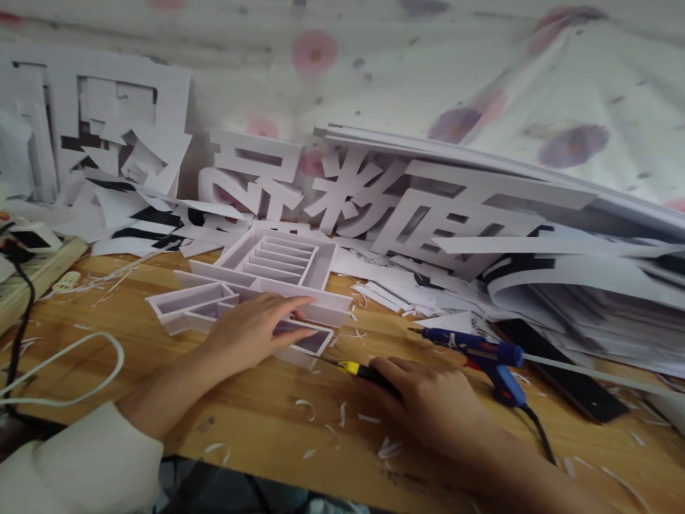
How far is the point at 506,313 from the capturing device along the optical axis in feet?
1.547

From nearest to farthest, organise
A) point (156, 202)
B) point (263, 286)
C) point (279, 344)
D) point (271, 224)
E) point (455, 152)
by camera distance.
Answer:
point (279, 344), point (263, 286), point (156, 202), point (455, 152), point (271, 224)

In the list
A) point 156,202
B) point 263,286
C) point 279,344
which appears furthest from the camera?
point 156,202

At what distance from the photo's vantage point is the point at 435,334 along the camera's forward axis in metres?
0.344

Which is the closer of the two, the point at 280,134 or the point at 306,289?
the point at 306,289

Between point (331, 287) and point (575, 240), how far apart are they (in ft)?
1.431

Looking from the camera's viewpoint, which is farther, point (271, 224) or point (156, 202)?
point (271, 224)

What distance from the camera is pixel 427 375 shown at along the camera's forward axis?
0.228m

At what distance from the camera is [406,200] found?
46.7cm

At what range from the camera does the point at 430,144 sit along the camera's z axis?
472mm

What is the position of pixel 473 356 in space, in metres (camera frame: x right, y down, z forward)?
(0.154, 0.162, 0.317)

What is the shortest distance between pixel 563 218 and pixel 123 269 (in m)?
0.981

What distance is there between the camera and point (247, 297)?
0.921ft

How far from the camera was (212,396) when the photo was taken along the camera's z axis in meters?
0.218

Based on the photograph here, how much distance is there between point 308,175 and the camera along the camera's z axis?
1.787ft

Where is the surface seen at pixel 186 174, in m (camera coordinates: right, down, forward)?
(-0.447, -0.313, 0.571)

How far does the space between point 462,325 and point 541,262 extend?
6.99 inches

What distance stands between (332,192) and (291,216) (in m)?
0.171

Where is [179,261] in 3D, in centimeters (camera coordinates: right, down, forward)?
(-30.8, 1.2, 37.5)

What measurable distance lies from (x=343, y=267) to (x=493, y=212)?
28.5 cm

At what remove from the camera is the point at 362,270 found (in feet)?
1.605

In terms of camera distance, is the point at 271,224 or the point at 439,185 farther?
the point at 271,224

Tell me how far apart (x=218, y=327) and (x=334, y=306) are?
156mm
